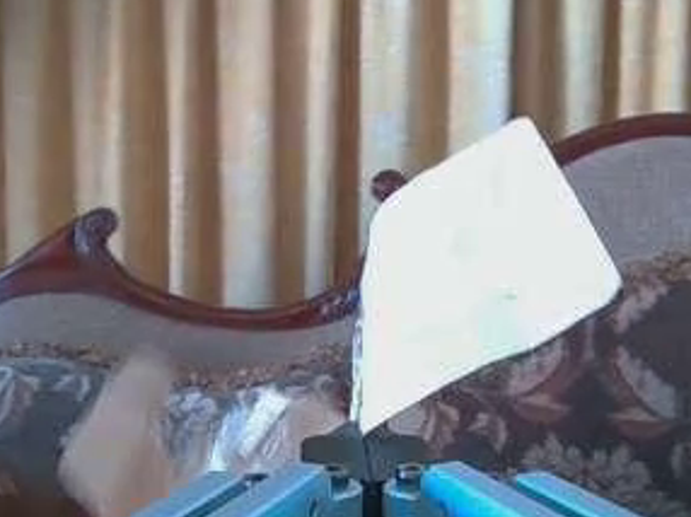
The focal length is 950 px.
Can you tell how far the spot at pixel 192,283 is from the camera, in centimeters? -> 234.1
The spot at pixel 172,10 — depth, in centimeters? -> 226.2
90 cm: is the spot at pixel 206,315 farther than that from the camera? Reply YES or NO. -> YES
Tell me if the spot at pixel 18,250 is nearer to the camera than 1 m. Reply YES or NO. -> NO
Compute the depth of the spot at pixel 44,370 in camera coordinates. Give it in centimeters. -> 156.2
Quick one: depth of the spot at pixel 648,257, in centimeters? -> 159.7
